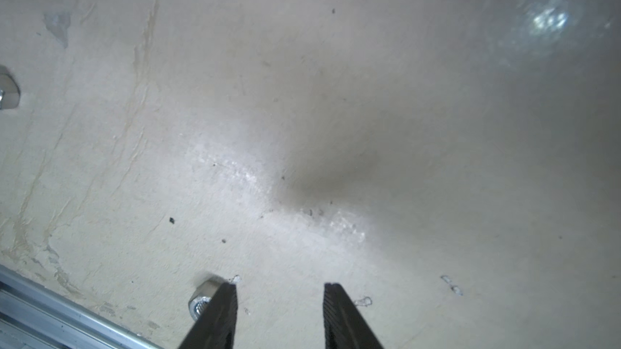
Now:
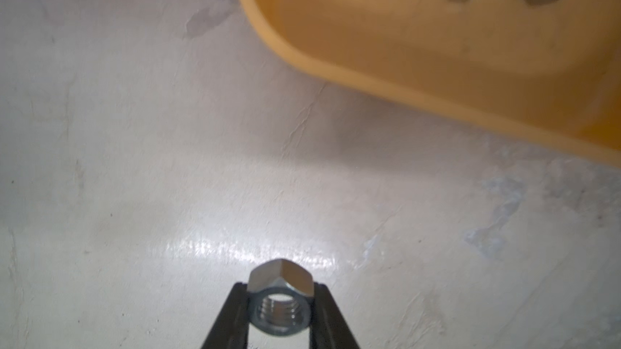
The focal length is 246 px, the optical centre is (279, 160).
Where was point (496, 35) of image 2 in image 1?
out of view
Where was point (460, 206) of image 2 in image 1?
out of view
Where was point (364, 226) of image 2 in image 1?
out of view
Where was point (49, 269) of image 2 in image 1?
[195, 74]
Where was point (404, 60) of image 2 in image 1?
out of view
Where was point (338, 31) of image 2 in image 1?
out of view
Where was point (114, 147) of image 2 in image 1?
out of view
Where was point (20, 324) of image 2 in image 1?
[129, 141]
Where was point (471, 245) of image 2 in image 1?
out of view
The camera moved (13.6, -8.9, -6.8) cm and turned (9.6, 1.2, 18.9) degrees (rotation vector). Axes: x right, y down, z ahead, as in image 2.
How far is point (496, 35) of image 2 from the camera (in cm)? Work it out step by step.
Same point in image 1: out of view, so can't triangulate
Depth ~ 15.8 cm
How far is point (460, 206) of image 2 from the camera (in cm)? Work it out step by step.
Same point in image 1: out of view, so can't triangulate
Depth ~ 17.7 cm
